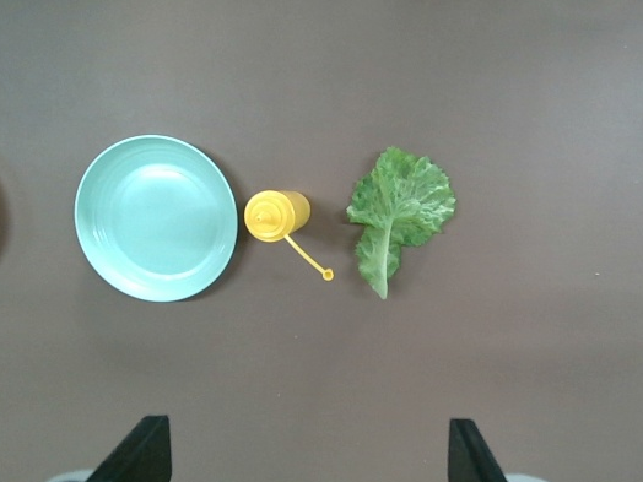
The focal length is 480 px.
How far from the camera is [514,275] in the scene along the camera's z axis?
0.569 metres

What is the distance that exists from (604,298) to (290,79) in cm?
46.4

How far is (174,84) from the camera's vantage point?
1.904 feet

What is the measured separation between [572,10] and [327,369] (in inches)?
20.27

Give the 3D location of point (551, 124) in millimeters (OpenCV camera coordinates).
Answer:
(269, -136, 545)

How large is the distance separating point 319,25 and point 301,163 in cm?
16.0

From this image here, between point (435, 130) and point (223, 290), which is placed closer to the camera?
point (435, 130)

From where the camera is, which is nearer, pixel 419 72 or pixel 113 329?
pixel 419 72

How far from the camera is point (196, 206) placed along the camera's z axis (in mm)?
590

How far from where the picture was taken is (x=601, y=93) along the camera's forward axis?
53.5 cm

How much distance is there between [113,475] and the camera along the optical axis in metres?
0.116

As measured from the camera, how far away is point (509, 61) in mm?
541

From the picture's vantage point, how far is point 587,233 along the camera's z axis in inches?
21.84

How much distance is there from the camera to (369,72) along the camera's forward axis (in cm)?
55.8

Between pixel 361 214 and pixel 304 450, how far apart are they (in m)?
0.323

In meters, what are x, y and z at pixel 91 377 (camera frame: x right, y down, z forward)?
(-0.305, 0.181, 0.636)

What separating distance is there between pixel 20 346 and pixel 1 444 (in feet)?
0.481

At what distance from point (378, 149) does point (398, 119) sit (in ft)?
0.135

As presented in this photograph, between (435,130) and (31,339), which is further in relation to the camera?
(31,339)

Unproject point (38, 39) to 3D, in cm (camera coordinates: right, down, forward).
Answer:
(-33.8, -24.0, 58.9)

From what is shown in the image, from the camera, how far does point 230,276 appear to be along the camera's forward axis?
23.71 inches
